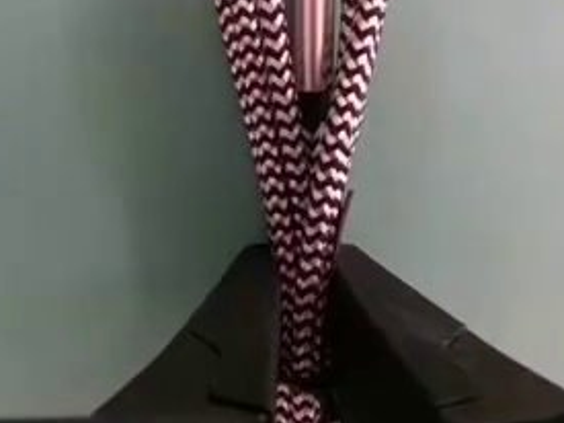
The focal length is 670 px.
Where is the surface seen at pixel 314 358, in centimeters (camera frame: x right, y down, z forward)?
(0.5, 2.1, 9.7)

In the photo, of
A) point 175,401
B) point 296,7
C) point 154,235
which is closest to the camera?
point 175,401

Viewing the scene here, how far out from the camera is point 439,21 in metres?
0.12

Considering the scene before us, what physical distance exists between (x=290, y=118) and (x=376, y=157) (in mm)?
34

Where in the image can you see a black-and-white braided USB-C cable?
(306, 50)

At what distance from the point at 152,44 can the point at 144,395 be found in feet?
0.23

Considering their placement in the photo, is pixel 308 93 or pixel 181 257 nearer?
pixel 308 93

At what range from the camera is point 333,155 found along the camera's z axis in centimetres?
9.4

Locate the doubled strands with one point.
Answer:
(310, 306)

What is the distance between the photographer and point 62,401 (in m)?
0.12

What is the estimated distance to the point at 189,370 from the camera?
0.07 meters

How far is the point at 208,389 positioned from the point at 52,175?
62 mm

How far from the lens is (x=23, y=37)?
0.352ft

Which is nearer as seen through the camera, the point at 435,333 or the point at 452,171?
the point at 435,333

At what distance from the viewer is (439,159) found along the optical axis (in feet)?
0.42

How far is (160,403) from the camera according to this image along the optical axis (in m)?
0.06

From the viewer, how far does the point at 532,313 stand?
0.452 feet

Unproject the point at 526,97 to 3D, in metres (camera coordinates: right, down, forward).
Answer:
(0.047, -0.022, 0.131)

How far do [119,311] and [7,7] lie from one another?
0.06m
